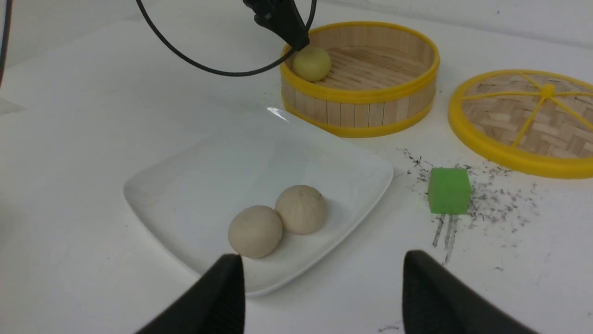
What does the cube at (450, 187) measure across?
4.2 cm.
